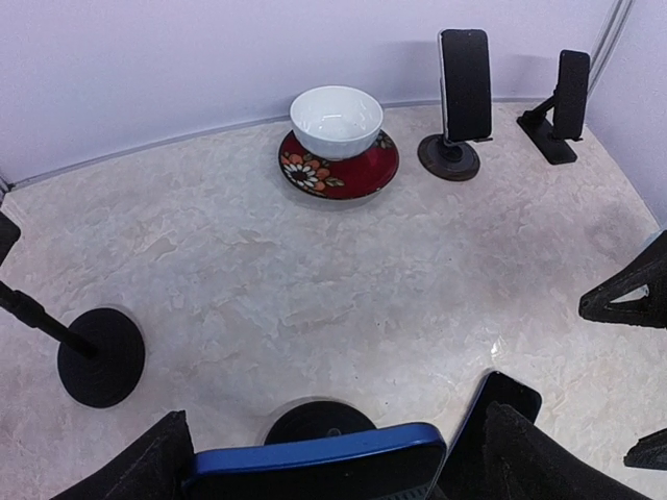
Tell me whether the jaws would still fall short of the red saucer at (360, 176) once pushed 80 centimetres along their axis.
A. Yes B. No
B
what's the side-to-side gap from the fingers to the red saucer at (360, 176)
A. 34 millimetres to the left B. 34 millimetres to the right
B
